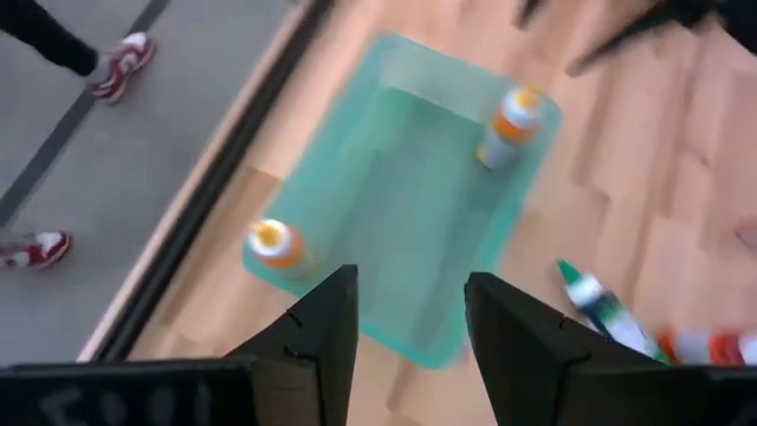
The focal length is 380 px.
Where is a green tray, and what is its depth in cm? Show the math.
Location: (398, 207)
Opposite edges: (315, 140), (505, 243)
Size in pixels = √((505 - 315)² + (243 - 140)²) = 216 px
True size ≈ 21.8 cm
Depth = focal length · true size / size in pixels = 380 · 21.8 / 216 = 38.4 cm
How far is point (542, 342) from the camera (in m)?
0.067
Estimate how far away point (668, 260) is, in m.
0.358
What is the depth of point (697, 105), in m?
0.404
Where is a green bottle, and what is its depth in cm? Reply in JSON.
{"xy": [610, 321], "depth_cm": 31.3}
